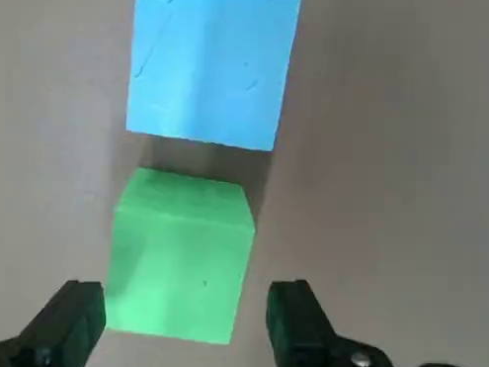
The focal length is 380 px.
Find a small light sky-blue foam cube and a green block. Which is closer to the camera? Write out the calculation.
Small light sky-blue foam cube: pixel (213, 36), depth ≈ 14.1 cm
Green block: pixel (183, 234), depth ≈ 16.4 cm
Comparison: 14.1 < 16.4
Closer to the camera: small light sky-blue foam cube
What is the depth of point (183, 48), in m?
0.14
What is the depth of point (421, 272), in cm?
23.8
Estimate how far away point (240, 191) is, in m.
0.21
